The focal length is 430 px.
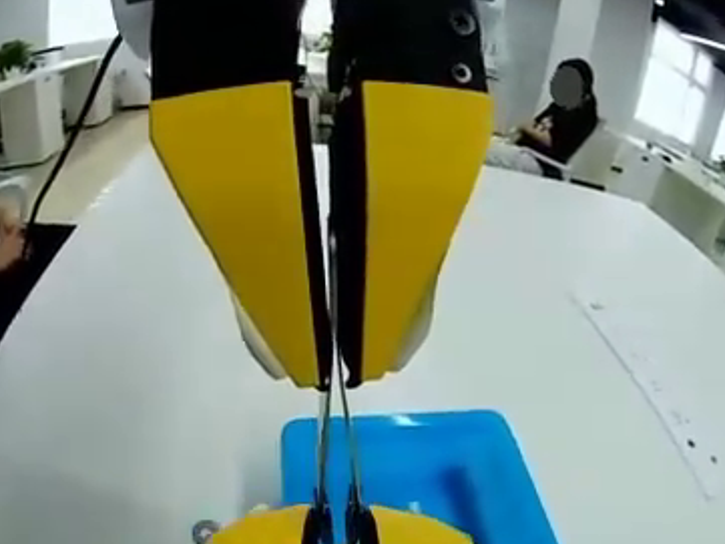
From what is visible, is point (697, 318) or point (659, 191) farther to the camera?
point (659, 191)

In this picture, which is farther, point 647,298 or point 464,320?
point 647,298

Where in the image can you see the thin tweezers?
[336, 452]

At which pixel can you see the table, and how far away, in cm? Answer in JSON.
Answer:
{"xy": [63, 432], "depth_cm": 20.7}

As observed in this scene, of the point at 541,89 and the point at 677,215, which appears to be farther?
the point at 541,89

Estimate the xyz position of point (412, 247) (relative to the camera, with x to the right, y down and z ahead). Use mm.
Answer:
(8, -4, 65)

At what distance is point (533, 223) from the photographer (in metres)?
0.623

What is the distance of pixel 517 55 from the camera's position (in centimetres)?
390.8

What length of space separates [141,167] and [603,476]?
0.706 meters

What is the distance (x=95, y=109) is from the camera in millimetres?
3399

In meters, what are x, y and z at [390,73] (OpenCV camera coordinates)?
(0.004, -0.031, 0.061)

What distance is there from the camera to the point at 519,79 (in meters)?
4.013

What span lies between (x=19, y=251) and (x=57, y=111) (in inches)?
119.63

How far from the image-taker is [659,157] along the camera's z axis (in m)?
2.505

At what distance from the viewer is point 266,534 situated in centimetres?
8.0

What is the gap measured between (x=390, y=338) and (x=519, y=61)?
4.788m

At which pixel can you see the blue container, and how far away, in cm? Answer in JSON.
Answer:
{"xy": [503, 512], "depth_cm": 18.4}

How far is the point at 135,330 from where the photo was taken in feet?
0.981

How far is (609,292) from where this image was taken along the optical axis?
0.484 metres

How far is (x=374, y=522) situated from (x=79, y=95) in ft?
14.651
